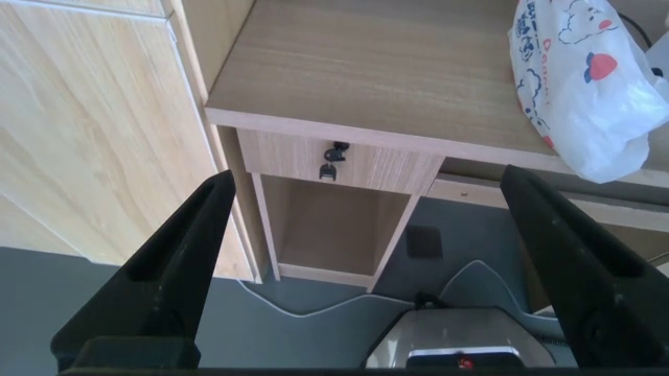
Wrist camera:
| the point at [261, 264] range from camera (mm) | 935 |
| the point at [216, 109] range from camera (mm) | 434 |
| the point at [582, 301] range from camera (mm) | 86 |
